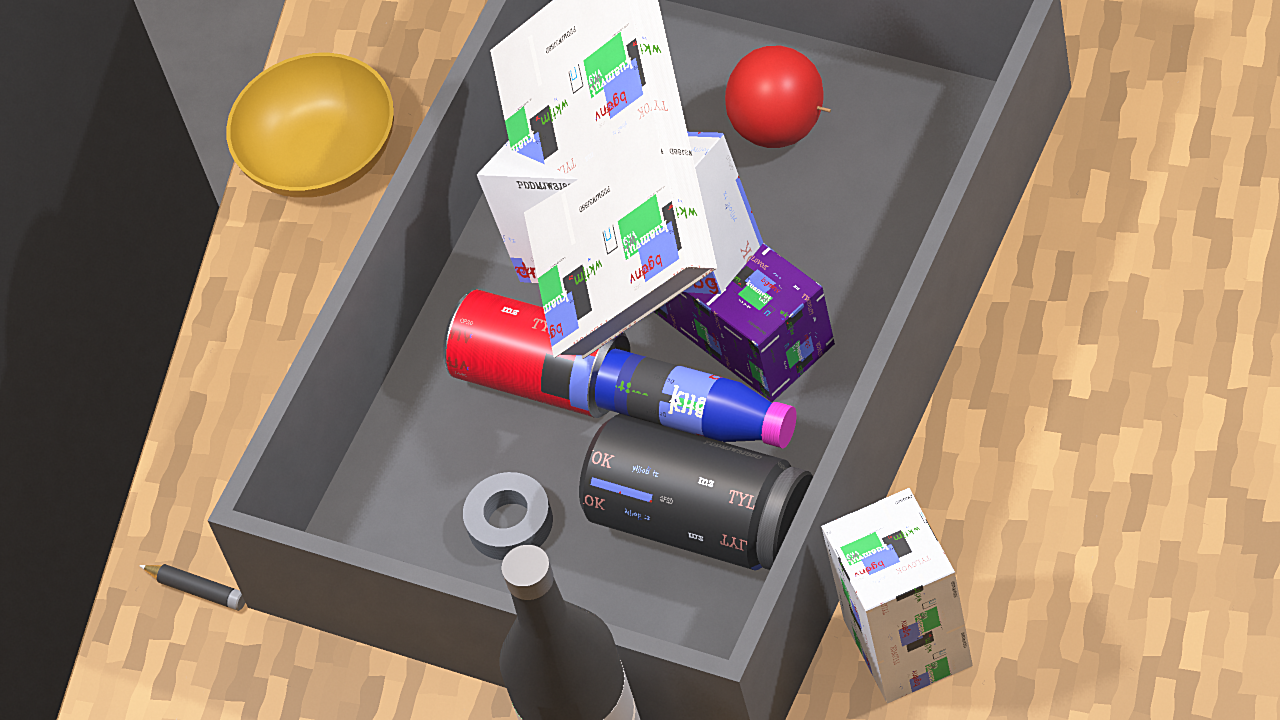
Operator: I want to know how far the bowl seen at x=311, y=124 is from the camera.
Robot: The camera is 3.28 m from the bowl seen at x=311, y=124.
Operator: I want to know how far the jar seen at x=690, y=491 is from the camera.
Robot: The camera is 2.95 m from the jar seen at x=690, y=491.
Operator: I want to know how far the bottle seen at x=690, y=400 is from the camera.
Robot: The camera is 2.97 m from the bottle seen at x=690, y=400.
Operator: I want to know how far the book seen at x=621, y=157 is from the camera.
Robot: The camera is 2.95 m from the book seen at x=621, y=157.
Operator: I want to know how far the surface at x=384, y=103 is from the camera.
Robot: The camera is 3.25 m from the surface at x=384, y=103.
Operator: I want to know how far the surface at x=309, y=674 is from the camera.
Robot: The camera is 3.01 m from the surface at x=309, y=674.
